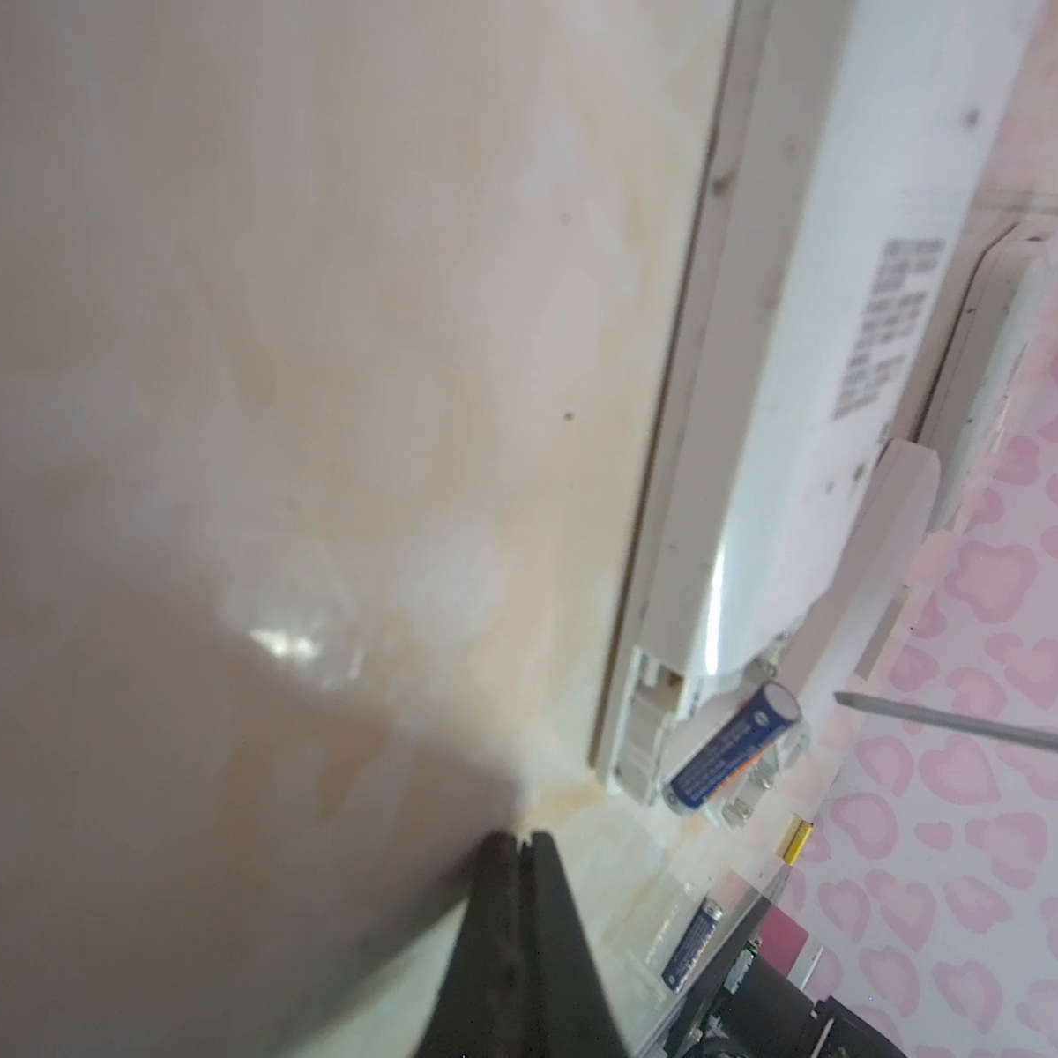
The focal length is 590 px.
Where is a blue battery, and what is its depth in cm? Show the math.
Location: (734, 742)
Edge pixels: (676, 806), (790, 692)
Span in the image = √((790 − 676)² + (806 − 692)²) = 161 px
Real span ≈ 3.1 cm
Depth = focal length × real span / span in the image = 590 × 3.1 / 161 = 11.4 cm
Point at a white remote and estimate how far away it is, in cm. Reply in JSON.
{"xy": [782, 458], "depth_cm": 7.6}
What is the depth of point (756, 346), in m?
0.068
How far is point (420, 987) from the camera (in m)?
0.095
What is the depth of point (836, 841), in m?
0.746
